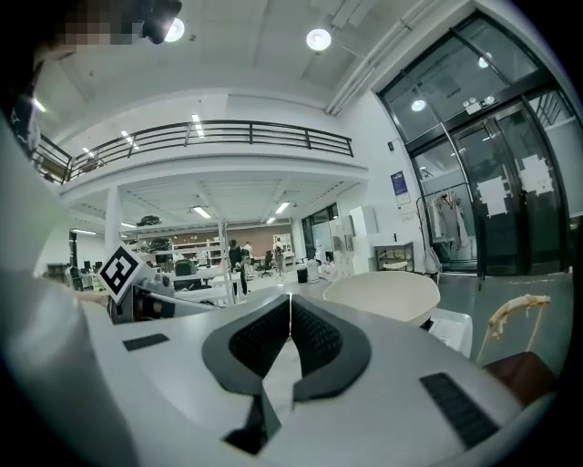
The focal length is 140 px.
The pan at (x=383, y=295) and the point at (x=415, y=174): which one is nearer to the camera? The pan at (x=383, y=295)
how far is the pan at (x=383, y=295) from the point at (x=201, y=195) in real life 3.71m
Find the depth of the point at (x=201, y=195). 2.94m
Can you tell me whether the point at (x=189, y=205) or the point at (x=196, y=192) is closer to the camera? The point at (x=196, y=192)
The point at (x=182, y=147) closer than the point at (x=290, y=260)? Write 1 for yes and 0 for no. 1
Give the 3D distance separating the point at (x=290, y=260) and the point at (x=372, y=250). 3.71m
